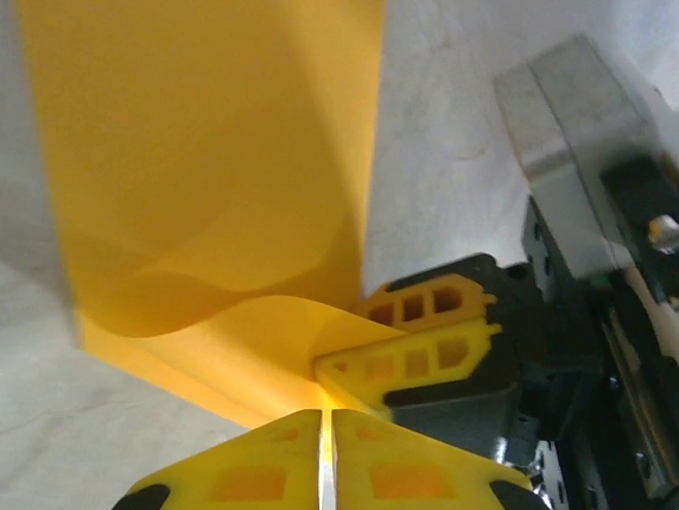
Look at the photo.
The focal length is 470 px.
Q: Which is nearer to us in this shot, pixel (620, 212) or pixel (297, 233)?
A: Pixel (620, 212).
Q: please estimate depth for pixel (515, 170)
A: About 0.238 m.
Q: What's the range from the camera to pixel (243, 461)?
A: About 0.070 m.
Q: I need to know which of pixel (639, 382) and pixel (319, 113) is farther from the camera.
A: Pixel (319, 113).
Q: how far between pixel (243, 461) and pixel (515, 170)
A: About 0.211 m.
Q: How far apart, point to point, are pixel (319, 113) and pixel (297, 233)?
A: About 0.037 m.
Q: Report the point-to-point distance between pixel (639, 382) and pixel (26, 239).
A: About 0.146 m.
